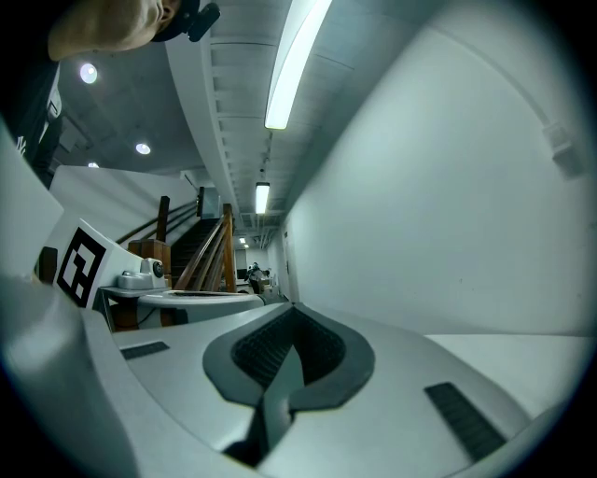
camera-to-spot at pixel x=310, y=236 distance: 1.96 metres
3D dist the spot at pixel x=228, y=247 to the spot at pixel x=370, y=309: 2.39 metres
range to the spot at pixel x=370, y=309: 0.91 metres
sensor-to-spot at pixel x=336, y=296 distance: 1.39 metres
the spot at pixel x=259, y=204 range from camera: 2.60 metres
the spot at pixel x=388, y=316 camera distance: 0.74 metres
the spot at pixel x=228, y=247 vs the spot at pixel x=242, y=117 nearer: the spot at pixel x=242, y=117
